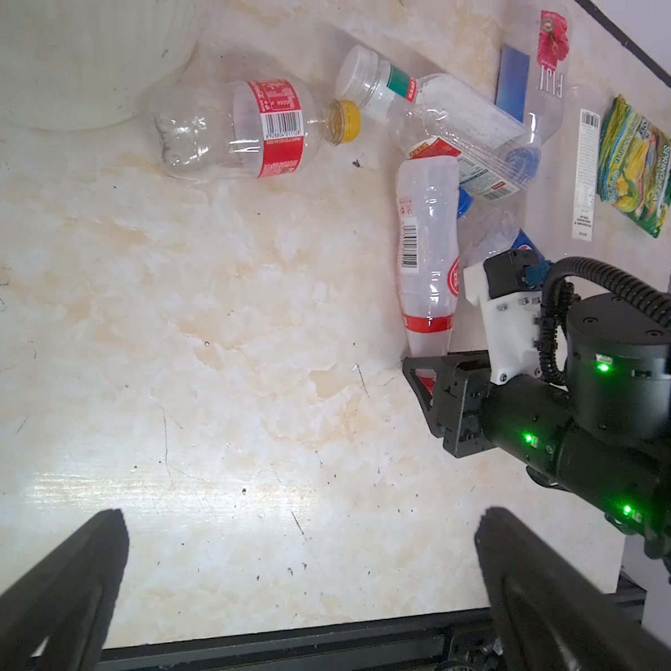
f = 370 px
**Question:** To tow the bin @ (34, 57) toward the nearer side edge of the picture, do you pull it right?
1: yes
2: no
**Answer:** 2

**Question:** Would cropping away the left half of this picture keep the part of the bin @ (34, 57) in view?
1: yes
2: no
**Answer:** 2

